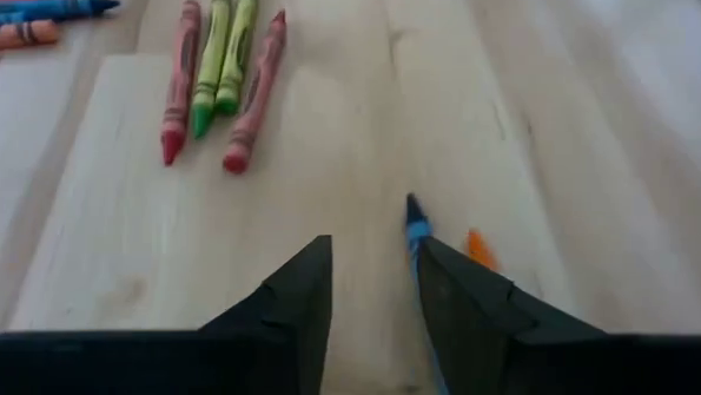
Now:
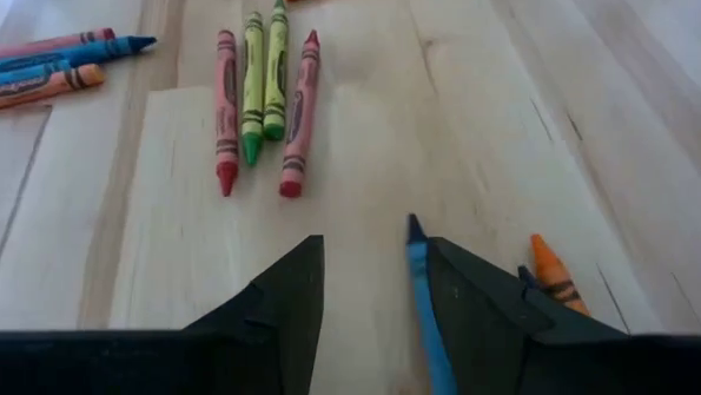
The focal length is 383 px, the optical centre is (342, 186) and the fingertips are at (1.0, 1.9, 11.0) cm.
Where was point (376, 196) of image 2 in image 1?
[321, 179]
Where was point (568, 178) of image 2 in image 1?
[514, 178]
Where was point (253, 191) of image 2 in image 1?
[197, 163]
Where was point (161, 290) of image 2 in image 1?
[87, 254]
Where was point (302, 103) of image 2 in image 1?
[258, 80]
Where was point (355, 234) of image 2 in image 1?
[294, 214]
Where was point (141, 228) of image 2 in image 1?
[76, 190]
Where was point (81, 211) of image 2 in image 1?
[14, 168]
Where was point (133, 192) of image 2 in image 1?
[72, 154]
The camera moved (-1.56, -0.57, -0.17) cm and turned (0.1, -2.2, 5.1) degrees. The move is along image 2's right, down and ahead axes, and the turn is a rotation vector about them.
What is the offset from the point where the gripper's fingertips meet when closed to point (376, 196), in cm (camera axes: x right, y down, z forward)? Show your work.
Same point in image 1: (321, 179)
Lens distortion: small
With the camera's turn undone = (321, 179) rotated by (-0.1, 2.2, -5.1) degrees = (335, 181)
Disparity in x = 335 − 376 = -41 px
Pixels from centre = 335 − 342 = -7 px
Depth = (focal length × move right − pixels from centre × move ahead) ÷ disparity = (383 × (-1.56) − (-7) × (-0.17)) ÷ (-41) = (-597.48 − 1.19) ÷ (-41) = -598.67 ÷ (-41) = 14.6 cm
Right of the camera = (x − centre x) × depth ÷ focal length = (376 − 342) × 14.6 ÷ 383 = 1.3 cm
Down from the camera = (y − centre y) × depth ÷ focal length = (196 − 186) × 14.6 ÷ 383 = 0.4 cm
From the fingertips = (right, down, depth) − fingertips = (1.3, 0.4, 14.6) − (1.0, 1.9, 11.0) = (0.3, -1.5, 3.6) cm
Between the fingers? no
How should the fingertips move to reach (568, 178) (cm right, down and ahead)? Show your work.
Same point in image 1: (514, 178)
Lens distortion: small
With the camera's turn undone = (514, 178) rotated by (-0.1, 2.2, -5.1) degrees = (531, 162)
Disparity in x = 531 − 568 = -37 px
Pixels from centre = 531 − 342 = 189 px
Depth = (focal length × move right − pixels from centre × move ahead) ÷ disparity = (383 × (-1.56) − 189 × (-0.17)) ÷ (-37) = (-597.48 − (-32.13)) ÷ (-37) = -565.35 ÷ (-37) = 15.3 cm
Right of the camera = (x − centre x) × depth ÷ focal length = (568 − 342) × 15.3 ÷ 383 = 9.0 cm
Down from the camera = (y − centre y) × depth ÷ focal length = (178 − 186) × 15.3 ÷ 383 = -0.3 cm
From the fingertips = (right, down, depth) − fingertips = (9.0, -0.3, 15.3) − (1.0, 1.9, 11.0) = (8.0, -2.2, 4.3) cm
Between the fingers? no
